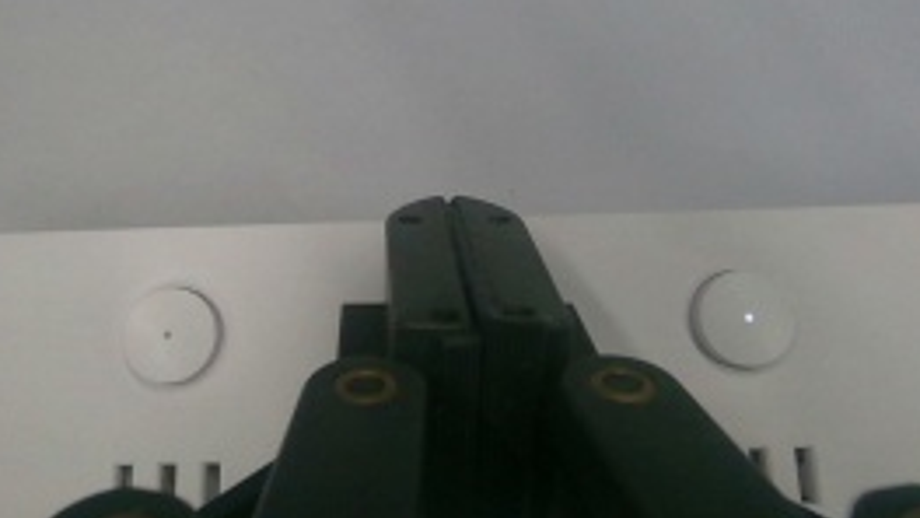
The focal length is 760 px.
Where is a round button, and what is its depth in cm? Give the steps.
Pixel: (746, 323)
Endpoints: (695, 312), (795, 329)
Apparent span = √((795 - 695)² + (329 - 312)²) = 101 px
Real span ≈ 1.4 cm
Depth = focal length × real span / apparent span = 760 × 1.4 / 101 = 10.5 cm
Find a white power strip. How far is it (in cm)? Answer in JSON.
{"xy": [96, 362], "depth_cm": 11.3}
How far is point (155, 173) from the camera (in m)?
0.151
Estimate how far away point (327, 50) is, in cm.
15.6
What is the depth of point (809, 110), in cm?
15.0
